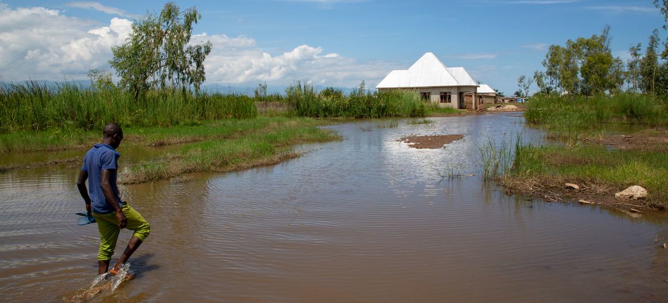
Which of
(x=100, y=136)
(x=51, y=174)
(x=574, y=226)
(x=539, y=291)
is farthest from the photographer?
(x=100, y=136)

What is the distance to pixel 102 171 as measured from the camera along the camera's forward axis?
12.9 ft

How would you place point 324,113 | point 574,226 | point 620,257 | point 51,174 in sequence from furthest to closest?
point 324,113 > point 51,174 > point 574,226 > point 620,257

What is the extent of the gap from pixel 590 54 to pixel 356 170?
155 ft

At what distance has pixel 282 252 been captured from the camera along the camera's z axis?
4887 mm

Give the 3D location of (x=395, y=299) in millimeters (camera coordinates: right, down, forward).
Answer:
(507, 1208, 3797)

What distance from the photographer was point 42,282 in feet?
13.8

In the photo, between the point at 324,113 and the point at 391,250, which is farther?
the point at 324,113

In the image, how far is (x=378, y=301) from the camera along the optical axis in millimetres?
3760

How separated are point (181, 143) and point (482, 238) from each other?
1215 centimetres

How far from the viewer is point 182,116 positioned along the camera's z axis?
19078mm

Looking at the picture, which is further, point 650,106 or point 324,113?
point 324,113

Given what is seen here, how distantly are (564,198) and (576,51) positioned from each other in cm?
4893

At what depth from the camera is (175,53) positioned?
2253cm

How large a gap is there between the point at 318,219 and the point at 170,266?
2125 millimetres

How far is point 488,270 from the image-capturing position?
4336mm

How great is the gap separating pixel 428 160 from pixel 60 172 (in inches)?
324

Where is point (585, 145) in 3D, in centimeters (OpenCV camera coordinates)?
(664, -16, 1225)

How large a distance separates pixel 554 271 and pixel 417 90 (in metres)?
36.4

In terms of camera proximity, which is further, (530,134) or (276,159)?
(530,134)

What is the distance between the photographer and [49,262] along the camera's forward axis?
469cm

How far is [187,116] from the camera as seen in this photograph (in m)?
19.4

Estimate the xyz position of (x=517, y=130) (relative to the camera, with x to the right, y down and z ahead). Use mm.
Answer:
(7123, -809, 18000)
